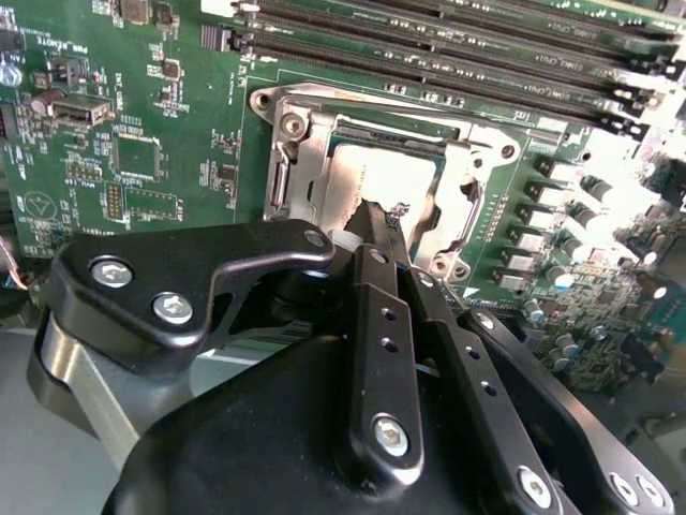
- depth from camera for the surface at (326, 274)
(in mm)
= 109
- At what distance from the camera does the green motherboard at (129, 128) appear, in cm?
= 15.6
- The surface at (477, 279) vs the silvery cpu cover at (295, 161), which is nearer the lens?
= silvery cpu cover at (295, 161)
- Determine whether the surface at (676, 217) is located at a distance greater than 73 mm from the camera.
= Yes.
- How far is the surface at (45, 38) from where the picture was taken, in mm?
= 141
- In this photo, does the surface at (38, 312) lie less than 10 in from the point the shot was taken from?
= Yes.
